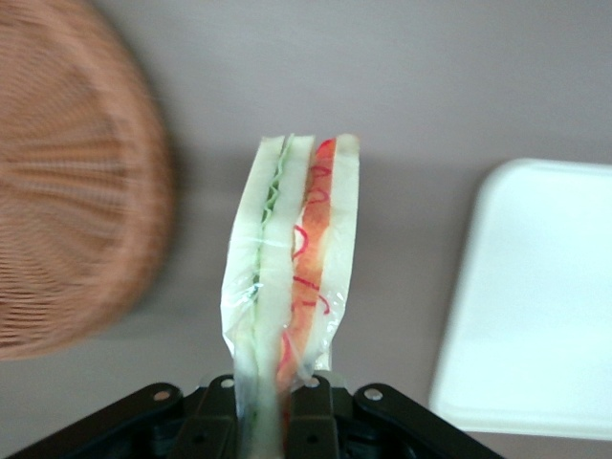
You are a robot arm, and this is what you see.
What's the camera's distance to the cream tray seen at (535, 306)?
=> 33.0 centimeters
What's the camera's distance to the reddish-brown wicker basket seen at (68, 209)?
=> 28.9 centimeters
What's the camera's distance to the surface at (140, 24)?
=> 25.6 centimeters
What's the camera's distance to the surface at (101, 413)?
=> 10.2 centimeters
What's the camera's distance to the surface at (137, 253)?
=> 25.9 centimeters
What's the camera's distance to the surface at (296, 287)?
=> 12.2 centimeters
